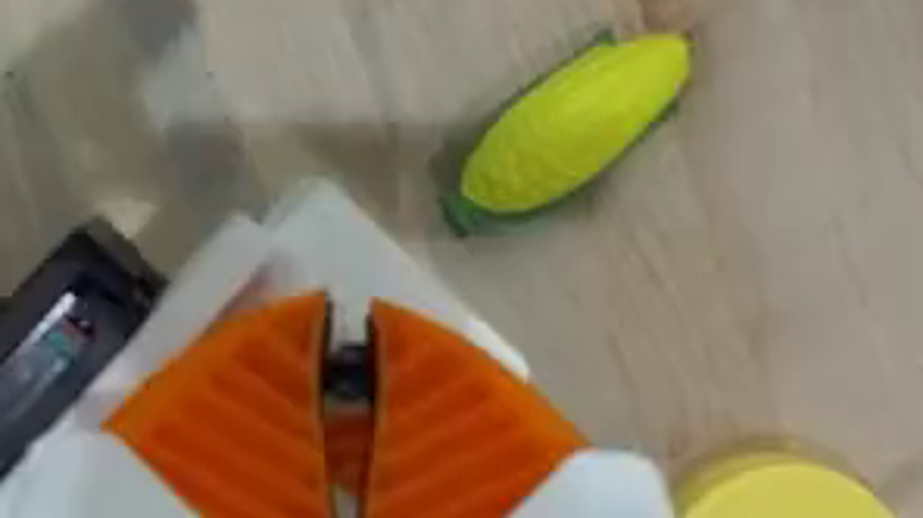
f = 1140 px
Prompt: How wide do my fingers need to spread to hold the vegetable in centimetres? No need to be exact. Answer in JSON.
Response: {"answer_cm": 3}

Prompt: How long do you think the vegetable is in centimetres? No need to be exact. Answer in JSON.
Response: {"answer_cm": 9}

